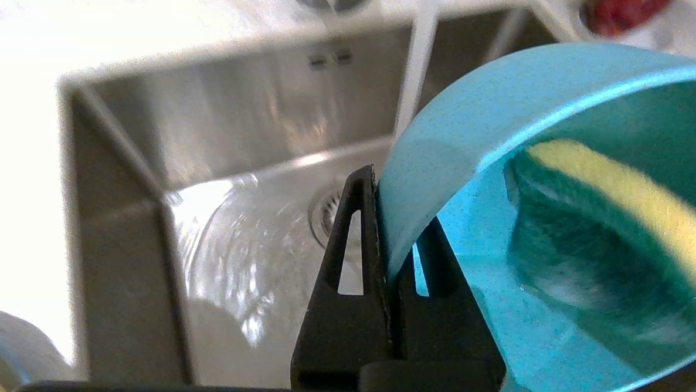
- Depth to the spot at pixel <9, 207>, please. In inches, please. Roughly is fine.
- roughly 11 inches
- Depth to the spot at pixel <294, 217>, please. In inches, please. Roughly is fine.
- roughly 20 inches
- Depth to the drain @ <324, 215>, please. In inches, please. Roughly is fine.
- roughly 20 inches
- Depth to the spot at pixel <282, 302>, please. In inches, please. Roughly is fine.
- roughly 18 inches
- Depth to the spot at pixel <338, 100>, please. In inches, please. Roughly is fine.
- roughly 19 inches
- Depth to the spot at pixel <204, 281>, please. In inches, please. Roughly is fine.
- roughly 18 inches
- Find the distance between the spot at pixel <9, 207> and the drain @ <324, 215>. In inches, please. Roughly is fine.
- roughly 13 inches
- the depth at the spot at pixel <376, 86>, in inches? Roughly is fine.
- roughly 19 inches
